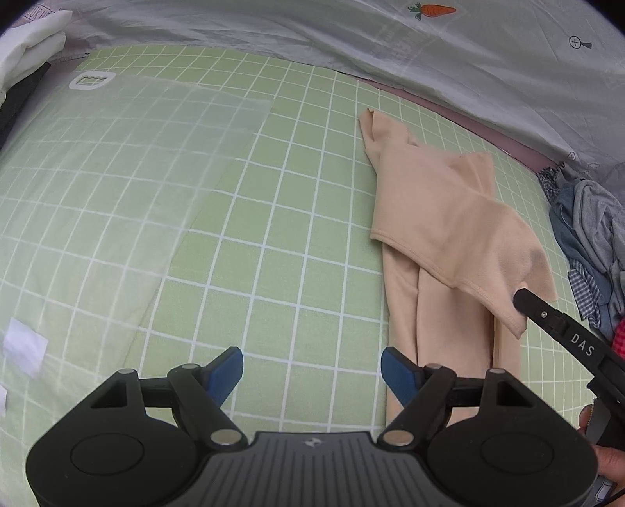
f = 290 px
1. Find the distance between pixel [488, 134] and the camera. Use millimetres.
451
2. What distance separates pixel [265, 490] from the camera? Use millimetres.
44
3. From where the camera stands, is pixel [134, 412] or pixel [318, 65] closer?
pixel [134, 412]
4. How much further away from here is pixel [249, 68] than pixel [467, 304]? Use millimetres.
75
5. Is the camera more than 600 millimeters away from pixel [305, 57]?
No.
